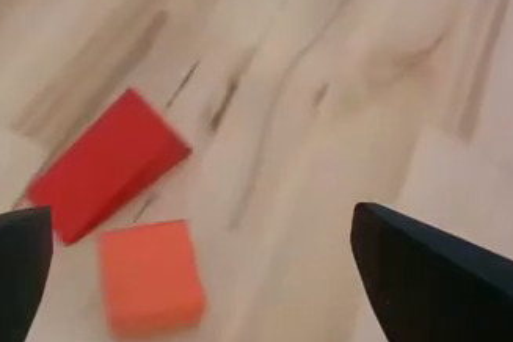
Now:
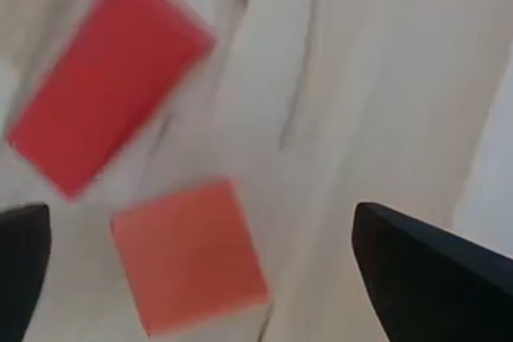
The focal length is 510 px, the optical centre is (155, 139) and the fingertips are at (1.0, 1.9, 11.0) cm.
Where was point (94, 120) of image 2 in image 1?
[96, 183]
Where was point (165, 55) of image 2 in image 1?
[152, 144]
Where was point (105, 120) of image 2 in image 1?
[104, 184]
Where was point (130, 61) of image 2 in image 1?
[129, 145]
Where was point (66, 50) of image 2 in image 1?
[85, 135]
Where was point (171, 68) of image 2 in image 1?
[156, 155]
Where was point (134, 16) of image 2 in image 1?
[136, 115]
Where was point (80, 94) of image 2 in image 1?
[89, 165]
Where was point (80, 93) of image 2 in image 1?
[89, 164]
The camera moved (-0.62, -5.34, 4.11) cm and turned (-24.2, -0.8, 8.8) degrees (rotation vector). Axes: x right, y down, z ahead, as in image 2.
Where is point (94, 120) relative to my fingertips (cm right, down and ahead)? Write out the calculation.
Same point in image 1: (96, 183)
Lens distortion: small
Without the rotation = (96, 183) rotated by (24.2, 0.8, -8.8) degrees = (91, -30)
Shift in y = -30 − 120 = -150 px
Pixels from centre = -30 − 139 = -169 px
Depth = (focal length × move down − pixels from centre × move ahead) ÷ shift = (510 × (-5.34) − (-169) × 4.11) ÷ (-150) = (-2723.4 − (-694.59)) ÷ (-150) = -2028.81 ÷ (-150) = 13.5 cm
Right of the camera = (x − centre x) × depth ÷ focal length = (94 − 155) × 13.5 ÷ 510 = -1.6 cm
Down from the camera = (y − centre y) × depth ÷ focal length = (120 − 139) × 13.5 ÷ 510 = -0.5 cm
Offset = (right, down, depth) − fingertips = (-1.6, -0.5, 13.5) − (1.0, 1.9, 11.0) = (-2.6, -2.4, 2.5) cm
If I closed now, would that point be between the fingertips? no
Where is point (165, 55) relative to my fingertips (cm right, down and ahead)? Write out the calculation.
Same point in image 1: (152, 144)
Lens distortion: small
Without the rotation = (152, 144) rotated by (24.2, 0.8, -8.8) degrees = (142, -83)
Shift in y = -83 − 55 = -138 px
Pixels from centre = -83 − 139 = -222 px
Depth = (focal length × move down − pixels from centre × move ahead) ÷ shift = (510 × (-5.34) − (-222) × 4.11) ÷ (-138) = (-2723.4 − (-912.42)) ÷ (-138) = -1810.98 ÷ (-138) = 13.1 cm
Right of the camera = (x − centre x) × depth ÷ focal length = (165 − 155) × 13.1 ÷ 510 = 0.3 cm
Down from the camera = (y − centre y) × depth ÷ focal length = (55 − 139) × 13.1 ÷ 510 = -2.2 cm
Offset = (right, down, depth) − fingertips = (0.3, -2.2, 13.1) − (1.0, 1.9, 11.0) = (-0.7, -4.1, 2.1) cm
If I closed now, would that point be between the fingertips? no
